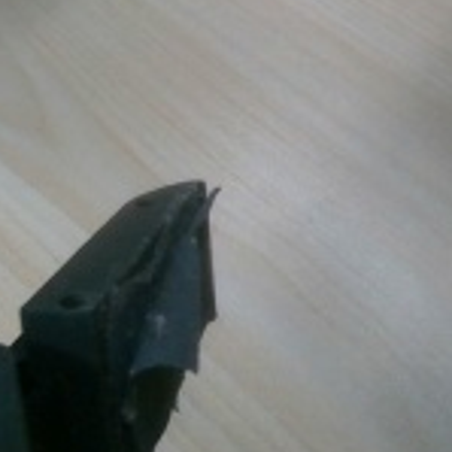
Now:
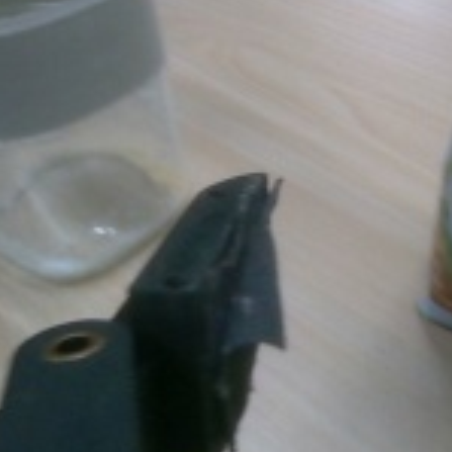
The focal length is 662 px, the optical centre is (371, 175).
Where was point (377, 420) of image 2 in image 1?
[424, 150]
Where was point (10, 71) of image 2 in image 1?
out of view
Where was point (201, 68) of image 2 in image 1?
out of view
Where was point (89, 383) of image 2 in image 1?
on the gripper
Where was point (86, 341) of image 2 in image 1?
on the gripper
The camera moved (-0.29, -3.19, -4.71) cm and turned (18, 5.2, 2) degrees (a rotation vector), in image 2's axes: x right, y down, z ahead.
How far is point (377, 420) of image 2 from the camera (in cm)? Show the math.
Match in image 1: (424, 150)
Lens distortion: small
With the camera's turn undone = (424, 150) rotated by (-18, -5.2, -2) degrees = (367, 362)
Parallax in y = 362 - 420 = -58 px
Pixels from centre = 362 - 175 = 187 px
Depth = (focal length × move down - pixels from centre × move ahead) / parallax = (662 × (-3.19) - 187 × (-4.71)) / (-58) = (-2111.78 - (-880.77)) / (-58) = -1231.01 / (-58) = 21.2 cm
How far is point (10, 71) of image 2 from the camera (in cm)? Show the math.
Match in image 1: out of view, so can't triangulate
Depth by eye ≈ 18.4 cm
